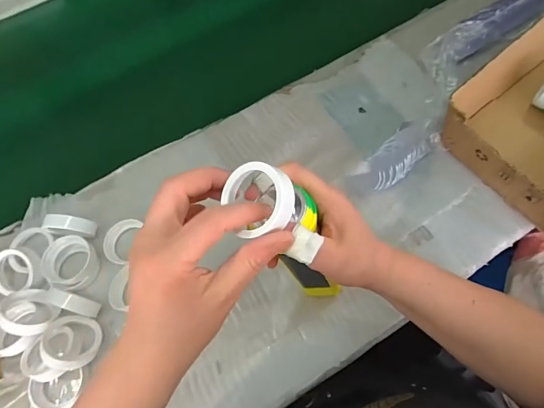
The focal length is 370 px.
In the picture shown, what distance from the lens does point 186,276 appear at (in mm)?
228

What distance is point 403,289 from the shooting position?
29.5cm

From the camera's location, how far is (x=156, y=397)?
24.7 centimetres

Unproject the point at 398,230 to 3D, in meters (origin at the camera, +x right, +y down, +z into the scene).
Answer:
(0.147, 0.031, 0.415)

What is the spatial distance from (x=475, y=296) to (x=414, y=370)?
0.678ft

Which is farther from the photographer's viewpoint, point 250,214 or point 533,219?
point 533,219

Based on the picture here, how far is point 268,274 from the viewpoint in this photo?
420 millimetres

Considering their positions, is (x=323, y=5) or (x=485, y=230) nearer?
(x=485, y=230)

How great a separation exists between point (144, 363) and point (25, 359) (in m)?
0.236

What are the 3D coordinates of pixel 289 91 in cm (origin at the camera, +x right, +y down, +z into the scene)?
(2.6, -15.8, 51.8)

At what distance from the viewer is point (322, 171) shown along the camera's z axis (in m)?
0.468

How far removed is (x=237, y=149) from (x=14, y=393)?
1.178ft

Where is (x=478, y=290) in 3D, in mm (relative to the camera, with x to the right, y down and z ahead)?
(176, 74, 299)

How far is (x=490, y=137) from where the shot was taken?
49.7cm

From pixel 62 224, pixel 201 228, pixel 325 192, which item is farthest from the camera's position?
pixel 62 224

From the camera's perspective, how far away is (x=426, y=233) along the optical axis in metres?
0.408

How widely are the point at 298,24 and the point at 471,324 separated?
605 millimetres

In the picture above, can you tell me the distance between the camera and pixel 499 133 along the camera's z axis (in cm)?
48.4

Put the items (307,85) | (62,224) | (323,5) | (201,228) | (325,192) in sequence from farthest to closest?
(323,5), (307,85), (62,224), (325,192), (201,228)

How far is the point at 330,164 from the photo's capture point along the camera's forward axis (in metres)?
0.469

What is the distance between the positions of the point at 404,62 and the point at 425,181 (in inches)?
7.39

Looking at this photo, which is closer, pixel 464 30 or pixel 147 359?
pixel 147 359

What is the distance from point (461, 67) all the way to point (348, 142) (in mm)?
200
